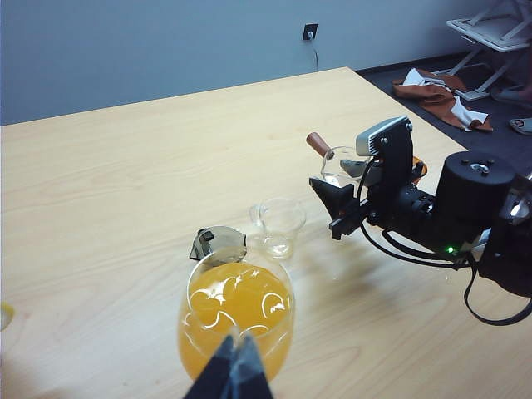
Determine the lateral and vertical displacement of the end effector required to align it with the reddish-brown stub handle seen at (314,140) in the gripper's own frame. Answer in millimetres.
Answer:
right by 62 / down by 100
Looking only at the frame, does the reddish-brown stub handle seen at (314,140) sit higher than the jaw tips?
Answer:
yes
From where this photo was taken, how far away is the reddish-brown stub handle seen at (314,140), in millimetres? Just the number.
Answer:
520
